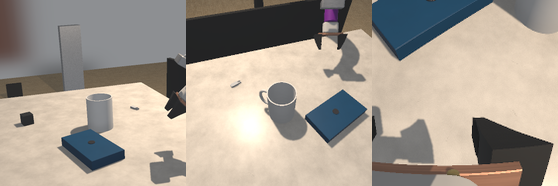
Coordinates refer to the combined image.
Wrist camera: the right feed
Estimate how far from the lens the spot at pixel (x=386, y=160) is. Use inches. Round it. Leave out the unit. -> 9
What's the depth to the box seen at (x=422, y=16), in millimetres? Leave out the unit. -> 275
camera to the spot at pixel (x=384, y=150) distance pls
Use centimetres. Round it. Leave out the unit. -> 23
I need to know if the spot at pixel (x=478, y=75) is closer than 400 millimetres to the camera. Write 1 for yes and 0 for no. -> 1
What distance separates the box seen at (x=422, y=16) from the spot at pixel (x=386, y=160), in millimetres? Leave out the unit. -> 194
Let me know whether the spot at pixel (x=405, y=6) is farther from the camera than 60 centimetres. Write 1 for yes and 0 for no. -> 0
